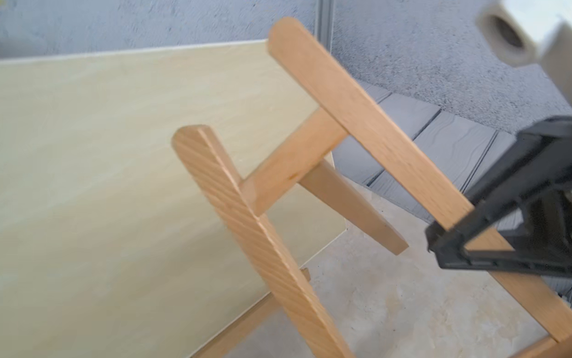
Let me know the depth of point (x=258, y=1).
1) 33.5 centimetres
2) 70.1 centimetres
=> 2
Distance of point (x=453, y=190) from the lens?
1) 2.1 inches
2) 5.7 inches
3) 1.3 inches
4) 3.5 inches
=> 2
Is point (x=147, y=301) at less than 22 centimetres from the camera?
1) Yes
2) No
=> 2
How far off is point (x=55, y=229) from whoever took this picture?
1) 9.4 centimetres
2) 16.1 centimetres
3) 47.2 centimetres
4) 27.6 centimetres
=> 4
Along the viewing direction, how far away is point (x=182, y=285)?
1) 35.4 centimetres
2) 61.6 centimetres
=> 1
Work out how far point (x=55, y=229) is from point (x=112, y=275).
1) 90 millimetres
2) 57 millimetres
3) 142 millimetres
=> 2
